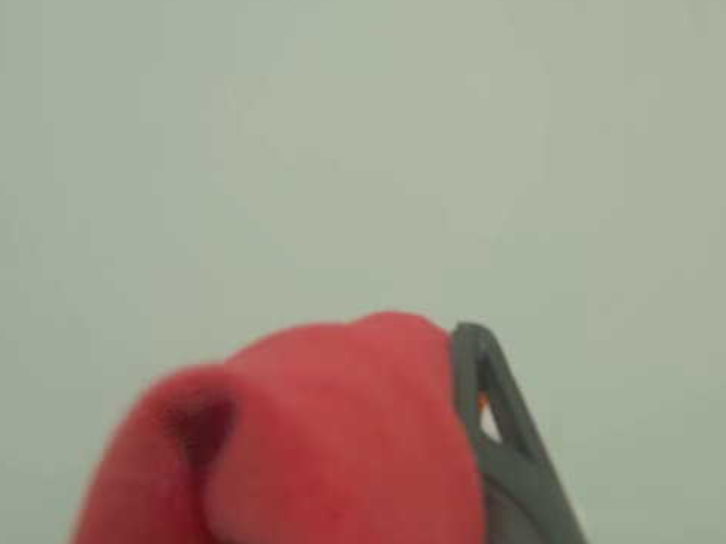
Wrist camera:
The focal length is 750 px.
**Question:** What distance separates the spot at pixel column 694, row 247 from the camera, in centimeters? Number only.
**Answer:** 59.8

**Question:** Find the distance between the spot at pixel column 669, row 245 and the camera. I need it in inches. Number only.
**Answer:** 23.4

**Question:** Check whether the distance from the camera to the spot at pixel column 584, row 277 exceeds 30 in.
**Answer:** no

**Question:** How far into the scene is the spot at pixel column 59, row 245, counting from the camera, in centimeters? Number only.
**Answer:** 54.3

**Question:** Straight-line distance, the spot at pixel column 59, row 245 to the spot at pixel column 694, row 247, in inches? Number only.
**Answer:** 19.2

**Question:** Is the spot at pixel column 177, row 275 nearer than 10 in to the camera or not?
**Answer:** no

